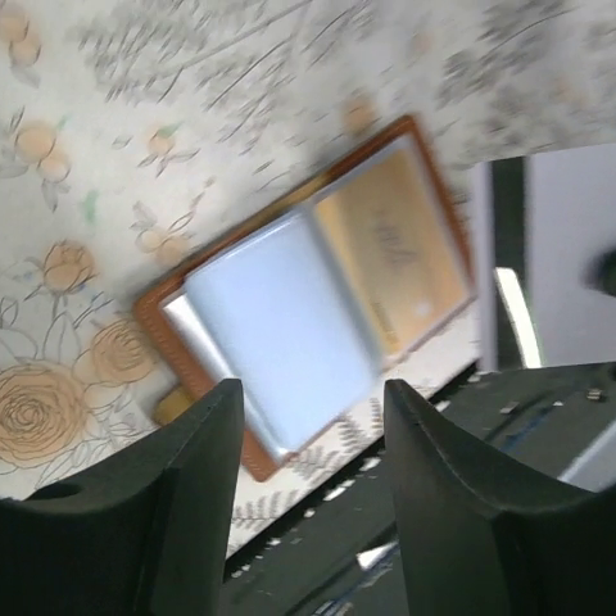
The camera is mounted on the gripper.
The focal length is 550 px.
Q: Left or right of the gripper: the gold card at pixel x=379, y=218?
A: Looks like right.
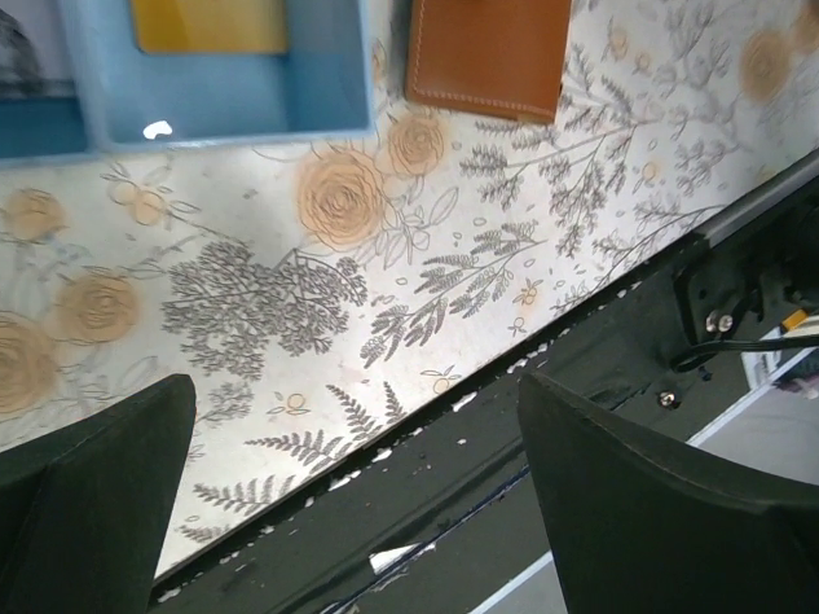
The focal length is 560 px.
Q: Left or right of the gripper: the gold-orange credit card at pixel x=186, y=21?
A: Looks like left.
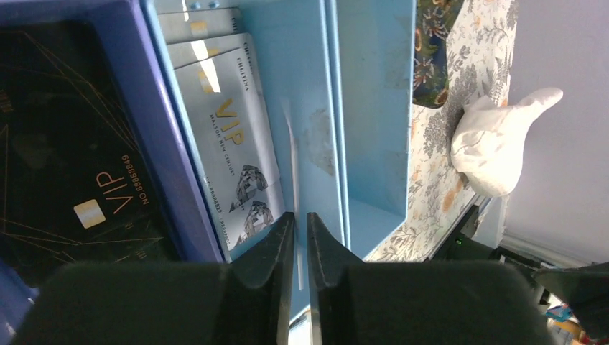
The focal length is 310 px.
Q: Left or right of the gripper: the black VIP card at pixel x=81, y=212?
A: Looks like left.
